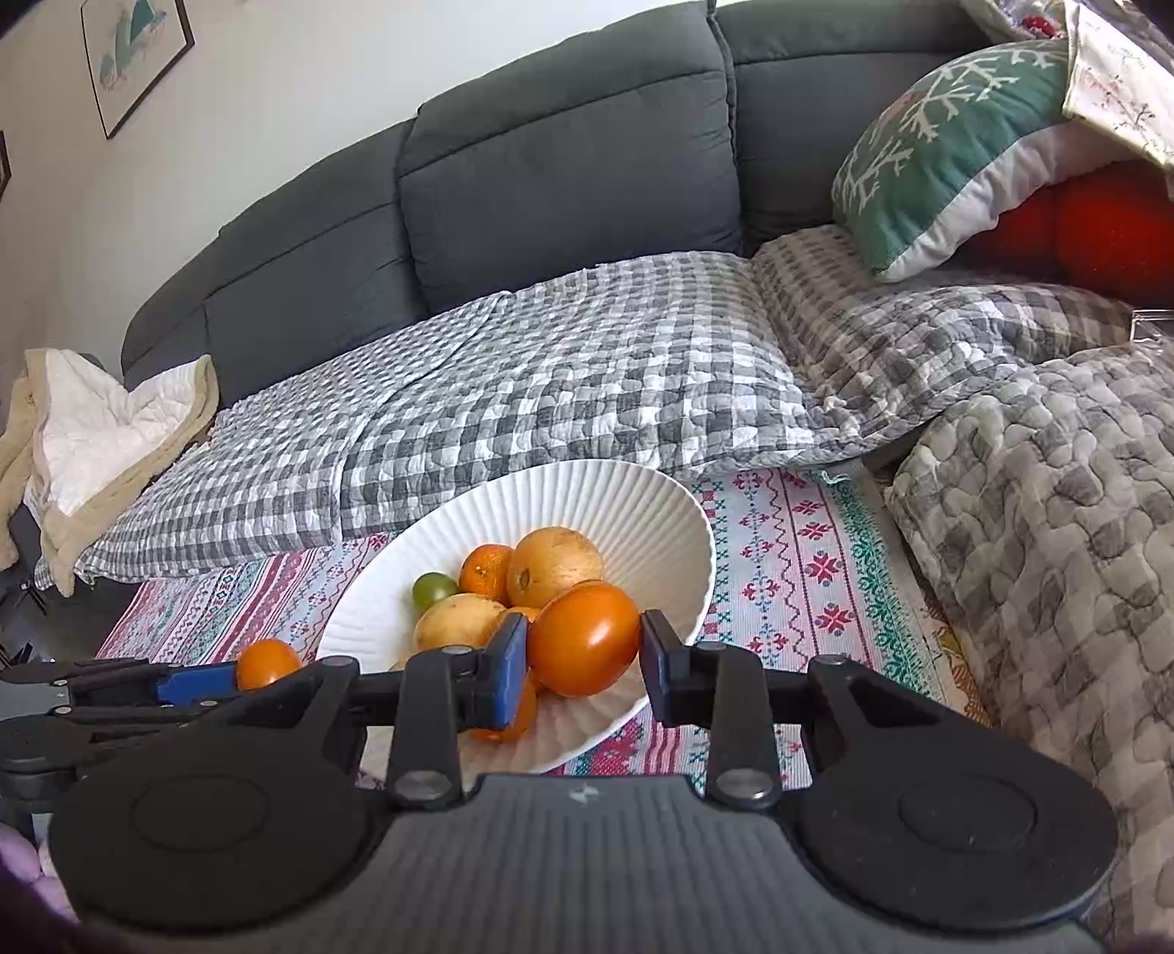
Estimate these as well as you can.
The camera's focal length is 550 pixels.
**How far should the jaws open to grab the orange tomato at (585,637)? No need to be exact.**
3 cm

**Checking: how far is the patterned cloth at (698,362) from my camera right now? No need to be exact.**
37 cm

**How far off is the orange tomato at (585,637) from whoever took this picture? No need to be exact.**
13 cm

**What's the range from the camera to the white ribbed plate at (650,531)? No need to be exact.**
27 cm

